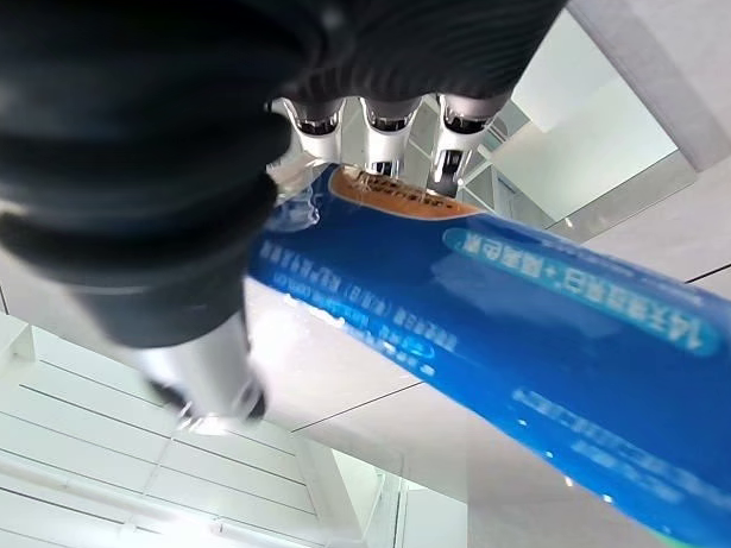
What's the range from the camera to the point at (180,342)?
~6.9 centimetres

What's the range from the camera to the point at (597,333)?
~8.3 centimetres

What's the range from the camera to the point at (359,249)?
~10.5 centimetres

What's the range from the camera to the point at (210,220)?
~6.1 centimetres

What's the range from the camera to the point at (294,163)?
~17.1 centimetres

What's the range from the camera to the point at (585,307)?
~8.7 centimetres

